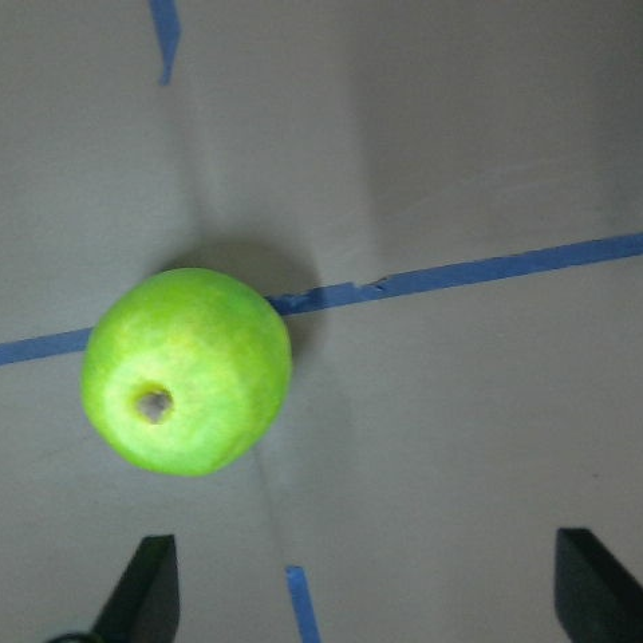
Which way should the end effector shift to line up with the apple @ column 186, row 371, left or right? left
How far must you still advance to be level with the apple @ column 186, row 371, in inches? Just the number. 1.6
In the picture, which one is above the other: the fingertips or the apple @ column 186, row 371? the apple @ column 186, row 371
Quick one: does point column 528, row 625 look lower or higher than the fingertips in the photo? lower
